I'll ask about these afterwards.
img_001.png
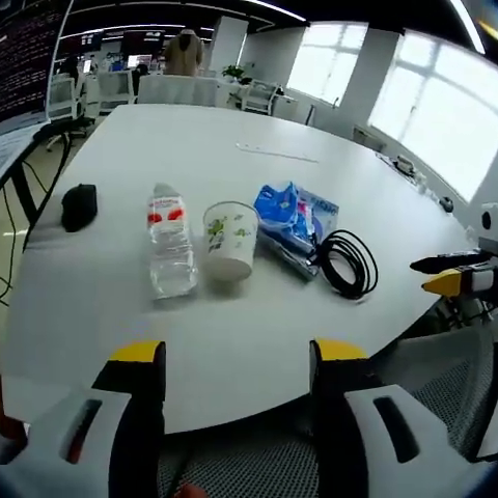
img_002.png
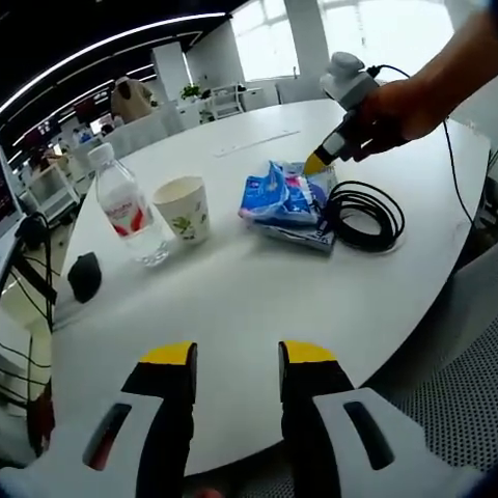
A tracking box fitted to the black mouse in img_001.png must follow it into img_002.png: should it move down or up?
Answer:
down
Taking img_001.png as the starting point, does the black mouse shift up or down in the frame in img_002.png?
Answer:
down
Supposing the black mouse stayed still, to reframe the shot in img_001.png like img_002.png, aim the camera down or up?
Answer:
up
